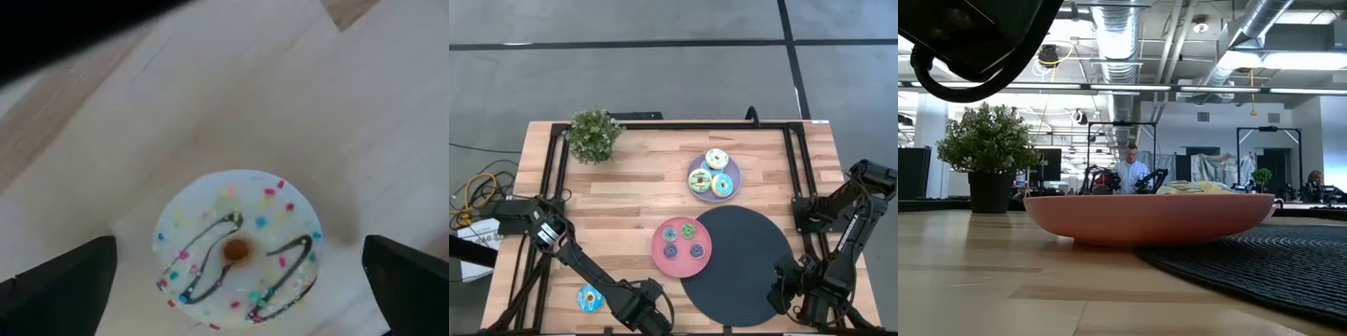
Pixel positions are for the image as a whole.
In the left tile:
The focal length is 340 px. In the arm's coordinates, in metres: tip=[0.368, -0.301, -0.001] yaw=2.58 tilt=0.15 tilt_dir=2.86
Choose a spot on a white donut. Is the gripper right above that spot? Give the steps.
White donut: at (236, 250)
Where the gripper would land: (243, 253)
Error right in the image ≈ -0.004 m
Error up in the image ≈ 0.007 m
Image right, in the arm's axes = (cos(yaw), sin(yaw)) = (cos(2.58), sin(2.58)) = (-0.846, 0.533)
Image up, in the arm's axes = (-sin(yaw), cos(yaw)) = (-0.533, -0.846)
Move = error right × image right + error up × image up = -0.004 × (-0.846, 0.533) + 0.007 × (-0.533, -0.846) = (0.000, -0.008) m
New position = tip + move = (0.368, -0.301) + (0.000, -0.008) = (0.368, -0.309) m
Length of the move = √(0.000² + (-0.008)²) = 0.008 m
Lined up (within 0.02 m)? 0.008 < 0.02, so yes
